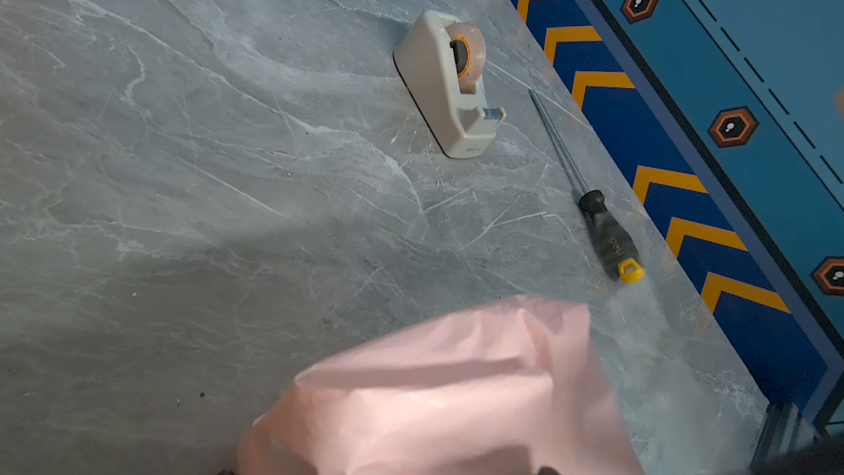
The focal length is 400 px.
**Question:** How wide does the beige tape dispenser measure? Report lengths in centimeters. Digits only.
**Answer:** 6.4

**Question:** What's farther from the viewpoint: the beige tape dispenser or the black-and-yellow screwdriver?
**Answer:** black-and-yellow screwdriver

